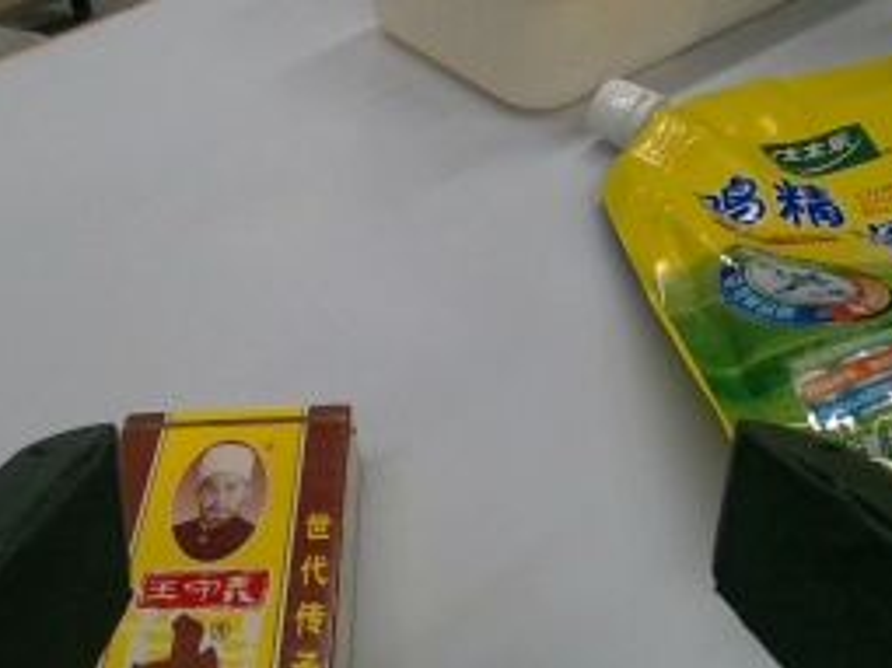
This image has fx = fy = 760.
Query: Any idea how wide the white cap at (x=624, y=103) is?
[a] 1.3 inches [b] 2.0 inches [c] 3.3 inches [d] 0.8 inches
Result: d
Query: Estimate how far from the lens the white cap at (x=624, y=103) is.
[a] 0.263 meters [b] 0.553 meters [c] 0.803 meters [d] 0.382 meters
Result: a
